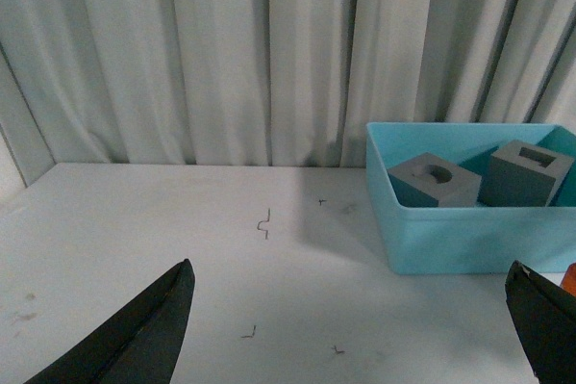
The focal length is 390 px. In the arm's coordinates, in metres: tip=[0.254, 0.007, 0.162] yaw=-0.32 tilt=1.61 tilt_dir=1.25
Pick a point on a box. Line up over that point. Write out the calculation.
Box: at (462, 231)
Spot straight below the gripper: below the image
Error right in the image ≈ 0.168 m
Error up in the image ≈ 0.269 m
Image right, in the arm's axes = (cos(yaw), sin(yaw)) = (cos(-0.32), sin(-0.32)) = (0.949, -0.315)
Image up, in the arm's axes = (-sin(yaw), cos(yaw)) = (0.315, 0.949)
Move = error right × image right + error up × image up = 0.168 × (0.949, -0.315) + 0.269 × (0.315, 0.949) = (0.244, 0.202) m
Target = tip + move = (0.254, 0.007) + (0.244, 0.202) = (0.498, 0.209) m
Length of the move = √(0.244² + 0.202²) = 0.317 m
Lined up already (within 0.02 m)? 0.317 ≥ 0.02, so no
